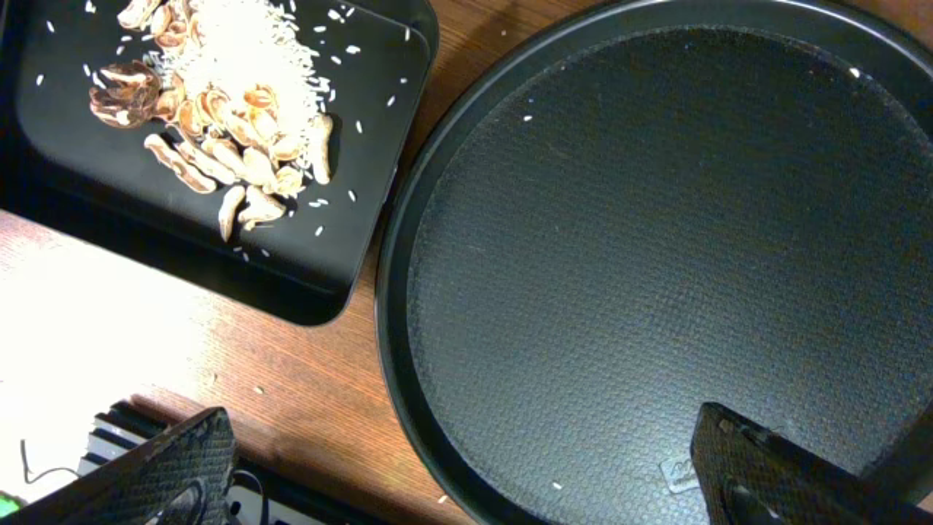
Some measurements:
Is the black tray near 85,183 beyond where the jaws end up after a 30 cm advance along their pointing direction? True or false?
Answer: False
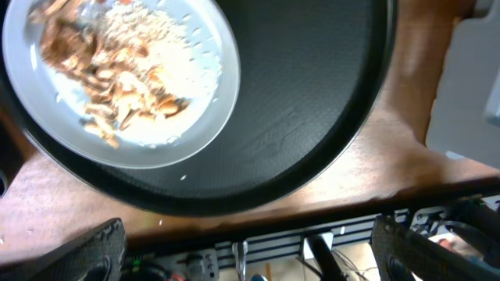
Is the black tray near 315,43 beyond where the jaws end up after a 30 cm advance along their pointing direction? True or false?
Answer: False
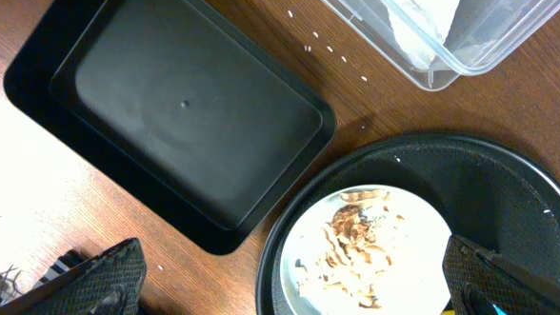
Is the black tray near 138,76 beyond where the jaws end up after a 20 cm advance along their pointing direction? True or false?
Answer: True
